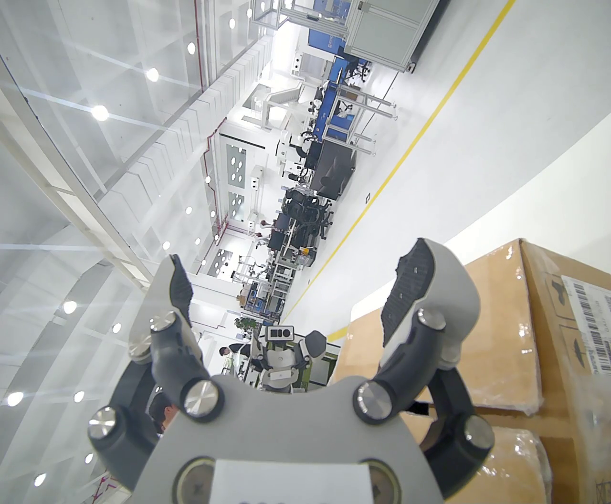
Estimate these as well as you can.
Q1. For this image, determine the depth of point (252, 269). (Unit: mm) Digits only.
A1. 5512

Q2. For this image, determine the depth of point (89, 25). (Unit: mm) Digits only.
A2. 2140

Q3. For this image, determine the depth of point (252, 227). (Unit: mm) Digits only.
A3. 5499

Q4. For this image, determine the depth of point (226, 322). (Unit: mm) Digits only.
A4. 5722

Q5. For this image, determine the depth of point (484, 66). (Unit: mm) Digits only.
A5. 1385

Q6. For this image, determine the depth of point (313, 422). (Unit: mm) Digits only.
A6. 53

